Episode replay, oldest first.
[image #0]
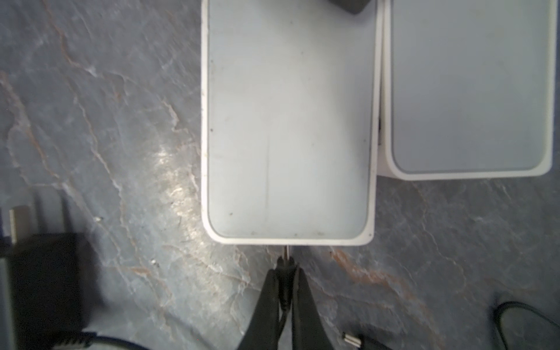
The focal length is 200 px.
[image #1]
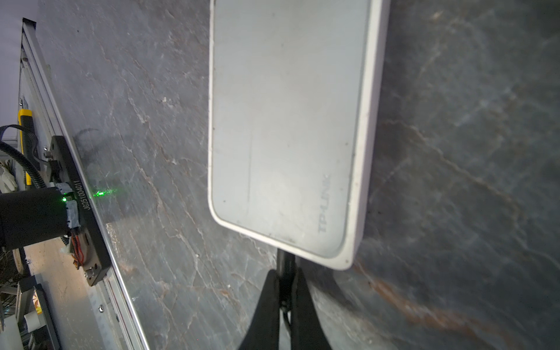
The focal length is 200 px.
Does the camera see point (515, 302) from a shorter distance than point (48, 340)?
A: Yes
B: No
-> A
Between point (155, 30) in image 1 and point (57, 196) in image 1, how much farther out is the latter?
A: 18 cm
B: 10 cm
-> B
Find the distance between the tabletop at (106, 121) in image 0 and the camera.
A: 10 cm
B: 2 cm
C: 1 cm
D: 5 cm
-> A
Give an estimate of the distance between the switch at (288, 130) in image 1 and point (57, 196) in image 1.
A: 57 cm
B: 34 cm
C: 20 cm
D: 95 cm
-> B
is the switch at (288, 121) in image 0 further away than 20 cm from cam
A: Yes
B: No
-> B
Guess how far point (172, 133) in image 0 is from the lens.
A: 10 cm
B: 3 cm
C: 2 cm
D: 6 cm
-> A
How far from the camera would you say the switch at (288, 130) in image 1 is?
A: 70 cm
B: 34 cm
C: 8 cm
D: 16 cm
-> C
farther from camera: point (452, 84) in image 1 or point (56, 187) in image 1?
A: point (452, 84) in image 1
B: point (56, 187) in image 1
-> B
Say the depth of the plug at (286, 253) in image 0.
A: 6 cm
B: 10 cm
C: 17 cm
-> B
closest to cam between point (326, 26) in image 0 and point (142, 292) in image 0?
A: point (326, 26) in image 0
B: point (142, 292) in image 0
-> A
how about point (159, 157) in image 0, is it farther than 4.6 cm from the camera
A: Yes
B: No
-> A
